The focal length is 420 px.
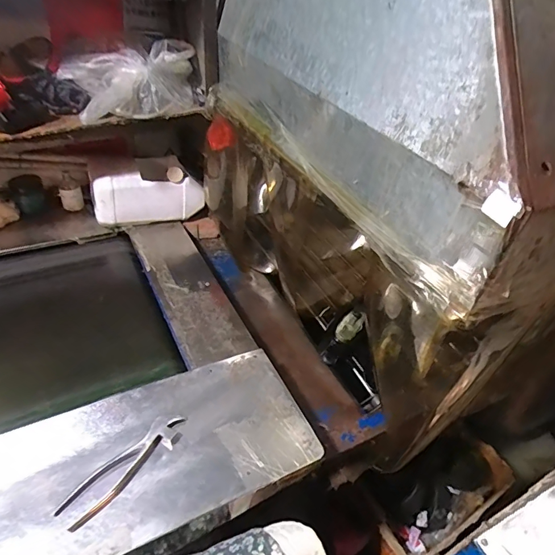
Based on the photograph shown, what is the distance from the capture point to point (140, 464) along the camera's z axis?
590 mm

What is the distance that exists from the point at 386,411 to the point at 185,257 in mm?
639

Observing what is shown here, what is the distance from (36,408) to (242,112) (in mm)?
639

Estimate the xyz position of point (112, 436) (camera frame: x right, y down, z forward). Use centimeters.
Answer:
(-24.0, 23.1, 60.6)

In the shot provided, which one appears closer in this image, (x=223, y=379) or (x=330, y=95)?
(x=330, y=95)

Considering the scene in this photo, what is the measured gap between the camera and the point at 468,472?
3.340 ft

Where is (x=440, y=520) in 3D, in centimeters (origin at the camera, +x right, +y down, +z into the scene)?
(38.1, 56.8, 97.5)

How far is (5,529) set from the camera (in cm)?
51.3

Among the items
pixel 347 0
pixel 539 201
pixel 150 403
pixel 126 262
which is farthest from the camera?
pixel 126 262

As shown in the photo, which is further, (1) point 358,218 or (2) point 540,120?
(1) point 358,218

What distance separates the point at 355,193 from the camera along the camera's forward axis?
597 mm

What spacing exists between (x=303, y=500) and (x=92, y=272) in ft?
2.154

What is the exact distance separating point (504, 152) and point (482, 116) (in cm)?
4.6

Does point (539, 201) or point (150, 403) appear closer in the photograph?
point (539, 201)

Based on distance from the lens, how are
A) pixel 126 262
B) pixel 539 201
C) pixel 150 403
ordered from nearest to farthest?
pixel 539 201 → pixel 150 403 → pixel 126 262

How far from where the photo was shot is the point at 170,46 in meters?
0.923

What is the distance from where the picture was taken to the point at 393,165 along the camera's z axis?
508 mm

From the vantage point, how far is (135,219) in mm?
1022

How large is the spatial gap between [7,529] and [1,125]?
71.0 centimetres

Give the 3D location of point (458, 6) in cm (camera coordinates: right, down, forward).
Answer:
(18.8, -28.1, 43.2)

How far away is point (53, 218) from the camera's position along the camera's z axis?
3.442 ft

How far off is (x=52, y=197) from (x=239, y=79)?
621 mm

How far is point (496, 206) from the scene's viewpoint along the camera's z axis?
1.313 feet
